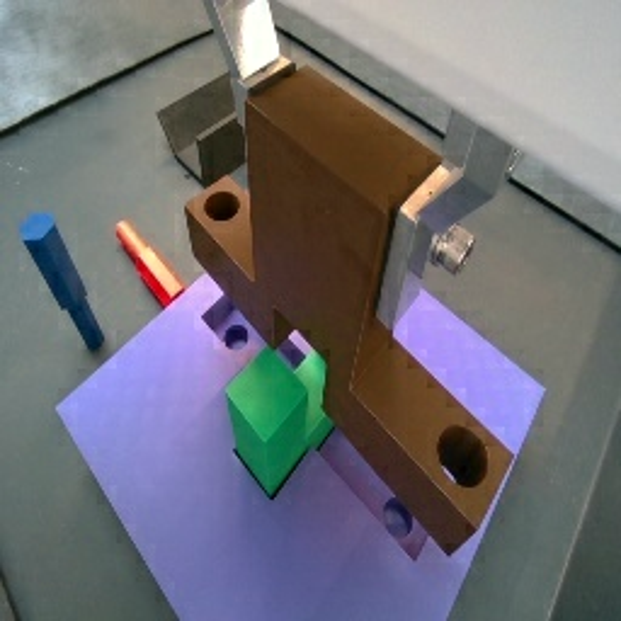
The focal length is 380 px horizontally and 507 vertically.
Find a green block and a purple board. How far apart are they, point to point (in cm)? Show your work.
Green block: at (268, 403), depth ≈ 18.7 cm
Purple board: at (151, 425), depth ≈ 23.5 cm
Offset in the image plane ≈ 7.9 cm
Depth offset = 23.5 - 18.7 = 4.8 cm
Total distance = √(offset in the image plane² + depth offset²) = √(7.9² + 4.8²) = 9.2 cm
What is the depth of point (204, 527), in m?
0.209
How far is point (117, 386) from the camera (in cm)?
24.7
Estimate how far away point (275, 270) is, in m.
0.171
